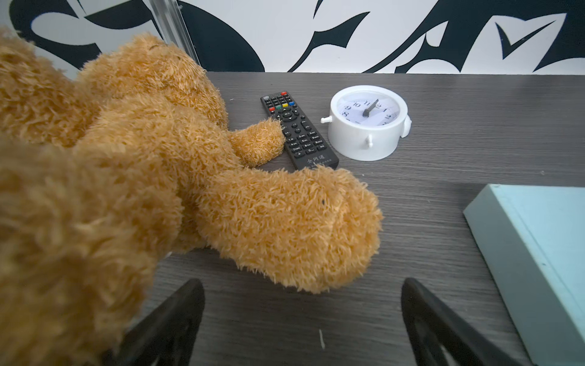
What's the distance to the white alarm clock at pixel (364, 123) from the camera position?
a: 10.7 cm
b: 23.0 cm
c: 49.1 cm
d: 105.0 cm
b
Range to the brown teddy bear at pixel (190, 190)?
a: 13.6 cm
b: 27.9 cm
a
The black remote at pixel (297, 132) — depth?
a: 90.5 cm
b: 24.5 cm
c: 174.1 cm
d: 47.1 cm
b
